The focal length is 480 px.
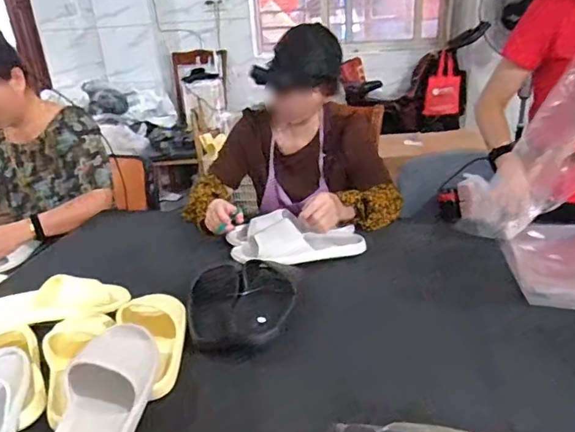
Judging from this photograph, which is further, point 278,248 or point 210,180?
point 210,180

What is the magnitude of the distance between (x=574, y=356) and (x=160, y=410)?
0.579 m

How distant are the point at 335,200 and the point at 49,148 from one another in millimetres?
894

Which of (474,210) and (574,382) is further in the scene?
(474,210)

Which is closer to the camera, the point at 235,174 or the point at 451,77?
the point at 235,174

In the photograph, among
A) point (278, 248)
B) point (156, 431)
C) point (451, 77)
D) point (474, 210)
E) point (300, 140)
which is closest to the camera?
point (156, 431)

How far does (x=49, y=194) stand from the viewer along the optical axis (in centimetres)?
142.4

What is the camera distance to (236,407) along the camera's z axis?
65.6cm

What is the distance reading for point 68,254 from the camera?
3.445ft

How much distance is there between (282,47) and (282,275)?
60.1 centimetres

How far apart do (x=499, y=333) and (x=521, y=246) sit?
326 mm

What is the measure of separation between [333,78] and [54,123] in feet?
2.693

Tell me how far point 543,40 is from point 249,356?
0.849 meters

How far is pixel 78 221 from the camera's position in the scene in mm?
1363

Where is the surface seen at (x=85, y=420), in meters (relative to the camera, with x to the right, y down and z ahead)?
(-0.251, 0.254, 0.585)

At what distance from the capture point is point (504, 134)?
1.179 metres

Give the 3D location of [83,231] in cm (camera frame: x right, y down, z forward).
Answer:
(-49.1, 3.7, 116.6)

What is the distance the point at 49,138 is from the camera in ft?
4.689

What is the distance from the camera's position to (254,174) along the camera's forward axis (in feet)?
4.567

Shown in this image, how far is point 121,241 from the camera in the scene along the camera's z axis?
3.638 ft

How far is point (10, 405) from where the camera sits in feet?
1.955

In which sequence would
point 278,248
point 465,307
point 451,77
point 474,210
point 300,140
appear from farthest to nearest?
point 451,77, point 474,210, point 300,140, point 278,248, point 465,307

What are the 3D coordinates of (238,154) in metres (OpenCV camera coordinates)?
(-0.142, -0.174, 1.407)
